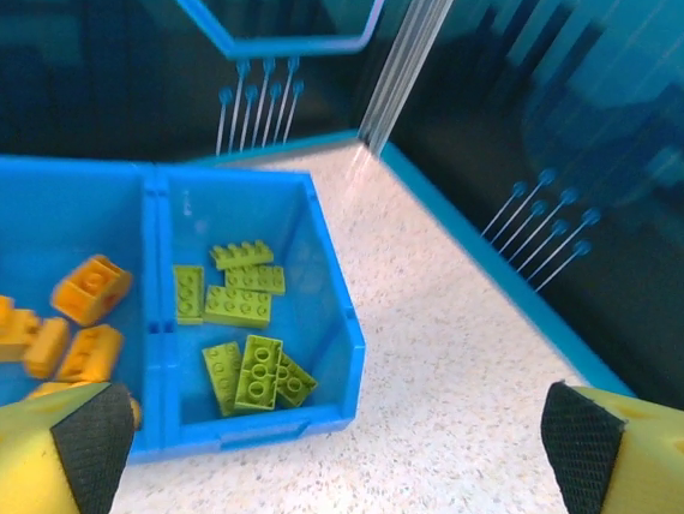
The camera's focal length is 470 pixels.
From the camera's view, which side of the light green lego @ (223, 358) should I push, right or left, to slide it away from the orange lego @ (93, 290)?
left
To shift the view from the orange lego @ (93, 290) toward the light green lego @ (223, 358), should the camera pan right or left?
right
